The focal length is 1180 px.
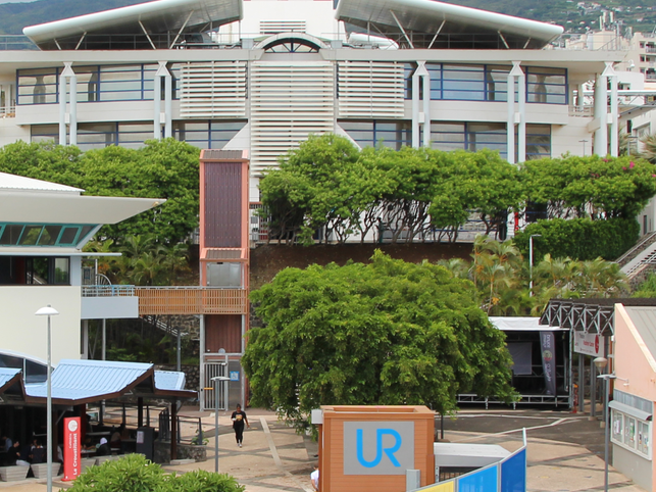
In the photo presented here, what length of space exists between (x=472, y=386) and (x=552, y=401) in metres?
13.5

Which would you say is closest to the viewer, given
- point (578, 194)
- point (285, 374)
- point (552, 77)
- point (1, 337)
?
point (285, 374)

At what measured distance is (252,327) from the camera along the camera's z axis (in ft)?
174

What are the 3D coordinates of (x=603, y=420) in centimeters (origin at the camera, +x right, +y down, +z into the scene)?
(1060, 670, 4509)

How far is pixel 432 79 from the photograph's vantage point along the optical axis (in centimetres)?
7650

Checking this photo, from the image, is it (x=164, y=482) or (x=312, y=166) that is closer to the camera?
(x=164, y=482)

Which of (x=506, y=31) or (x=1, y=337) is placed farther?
(x=506, y=31)

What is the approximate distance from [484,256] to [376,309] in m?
21.8

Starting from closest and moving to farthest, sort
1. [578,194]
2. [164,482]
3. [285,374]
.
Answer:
[164,482] → [285,374] → [578,194]

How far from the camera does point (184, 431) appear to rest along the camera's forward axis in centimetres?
4460

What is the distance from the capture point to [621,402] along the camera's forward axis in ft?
110

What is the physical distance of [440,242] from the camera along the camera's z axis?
70655mm

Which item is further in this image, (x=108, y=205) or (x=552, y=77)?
(x=552, y=77)

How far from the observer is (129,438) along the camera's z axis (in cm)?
3761

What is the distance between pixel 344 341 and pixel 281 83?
43.0 meters

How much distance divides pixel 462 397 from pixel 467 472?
26517 mm

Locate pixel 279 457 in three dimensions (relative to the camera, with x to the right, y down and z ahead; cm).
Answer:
(-158, 686, 3801)

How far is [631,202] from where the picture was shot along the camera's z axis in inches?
2736

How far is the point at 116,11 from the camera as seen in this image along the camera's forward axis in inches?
3022

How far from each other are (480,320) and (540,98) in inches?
1747

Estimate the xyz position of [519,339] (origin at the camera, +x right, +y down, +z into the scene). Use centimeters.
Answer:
(809, 394, 4949)

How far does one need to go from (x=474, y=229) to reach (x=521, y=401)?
2486 centimetres

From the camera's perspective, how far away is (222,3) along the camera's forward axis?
78.7m
